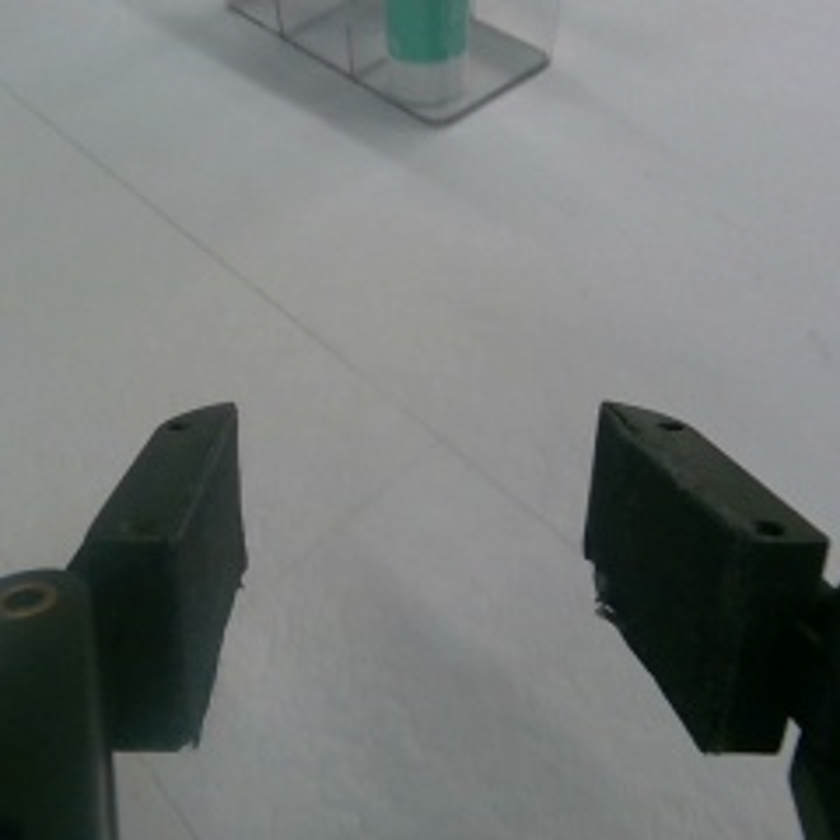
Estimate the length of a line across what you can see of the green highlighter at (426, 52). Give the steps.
Real size ≈ 2.4 cm
Edges: (390, 52), (463, 52)
Size in pixels = 463 - 390 = 73 px
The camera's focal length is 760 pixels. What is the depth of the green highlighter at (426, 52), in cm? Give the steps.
Distance = focal length × real size / size in pixels = 760 × 2.4 / 73 = 25.0 cm
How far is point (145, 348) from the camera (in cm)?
20.4
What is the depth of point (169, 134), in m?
0.259
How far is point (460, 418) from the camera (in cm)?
18.3
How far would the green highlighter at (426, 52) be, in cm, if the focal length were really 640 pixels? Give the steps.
Distance = focal length × real size / size in pixels = 640 × 2.4 / 73 = 21.0 cm
